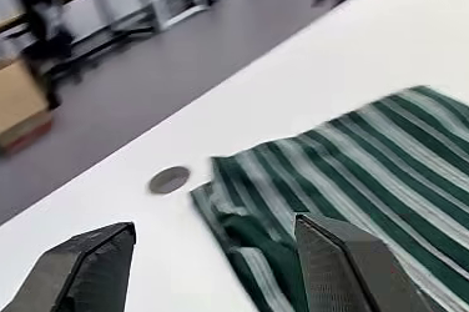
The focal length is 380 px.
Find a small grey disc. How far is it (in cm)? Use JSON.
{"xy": [171, 180], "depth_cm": 41.6}
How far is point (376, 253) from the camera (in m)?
0.07
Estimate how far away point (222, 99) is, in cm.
53.0
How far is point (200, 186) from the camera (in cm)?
38.5
